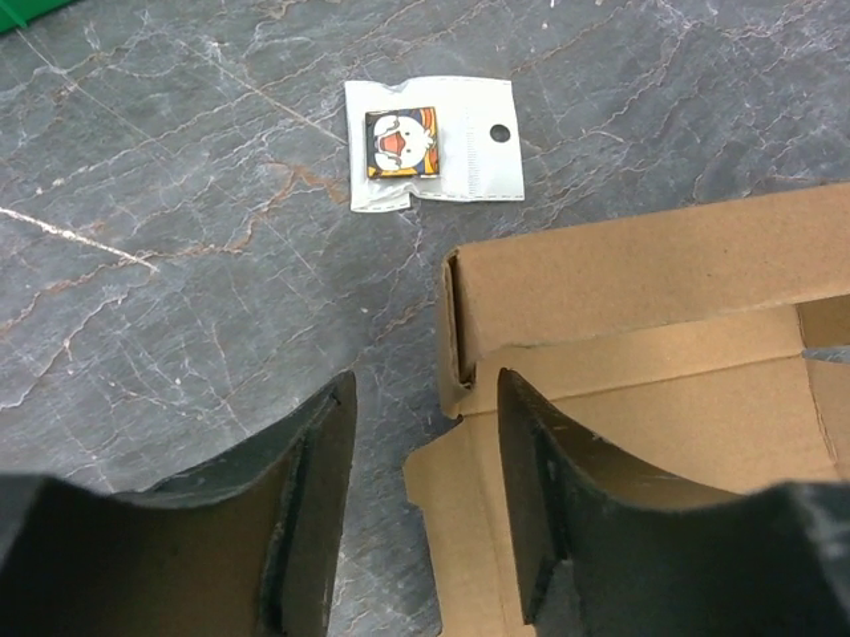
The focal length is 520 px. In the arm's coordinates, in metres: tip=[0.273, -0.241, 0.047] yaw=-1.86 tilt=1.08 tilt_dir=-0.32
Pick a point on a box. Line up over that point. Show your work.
Box: at (538, 308)
Going straight down, the gripper lands at: (420, 396)
Offset right in the picture ≈ 0.018 m
Offset up in the picture ≈ 0.010 m
Picture right, in the arm's axes = (cos(yaw), sin(yaw)) = (cos(-1.86), sin(-1.86)) = (-0.285, -0.958)
Picture up, in the arm's axes = (-sin(yaw), cos(yaw)) = (0.958, -0.285)
Move = offset right × picture right + offset up × picture up = 0.018 × (-0.285, -0.958) + 0.010 × (0.958, -0.285) = (0.004, -0.020) m
New position = tip + move = (0.273, -0.241) + (0.004, -0.020) = (0.277, -0.261) m
Distance to move = √(0.004² + (-0.020)²) = 0.02040 m
Lined up before the move (within 0.02 m)? 0.02040 ≥ 0.02, so no
